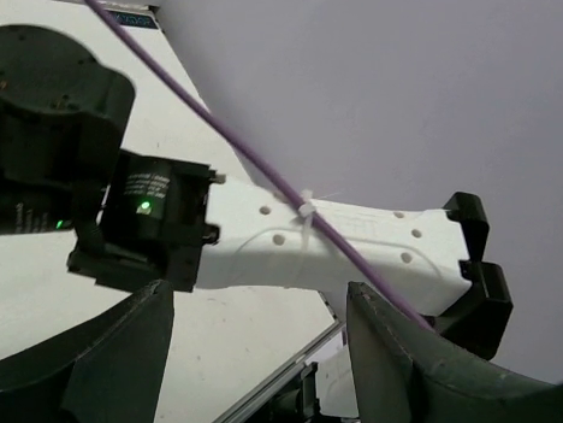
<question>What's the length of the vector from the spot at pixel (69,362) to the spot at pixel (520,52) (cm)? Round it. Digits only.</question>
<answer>72</answer>
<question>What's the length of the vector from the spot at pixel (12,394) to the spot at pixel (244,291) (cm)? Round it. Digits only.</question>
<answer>69</answer>
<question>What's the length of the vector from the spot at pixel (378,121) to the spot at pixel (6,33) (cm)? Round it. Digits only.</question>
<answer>64</answer>
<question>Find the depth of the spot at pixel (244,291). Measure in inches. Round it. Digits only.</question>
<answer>29</answer>
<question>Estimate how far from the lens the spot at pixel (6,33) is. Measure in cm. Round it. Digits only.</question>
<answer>22</answer>
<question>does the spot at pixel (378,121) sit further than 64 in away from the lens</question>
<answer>No.</answer>
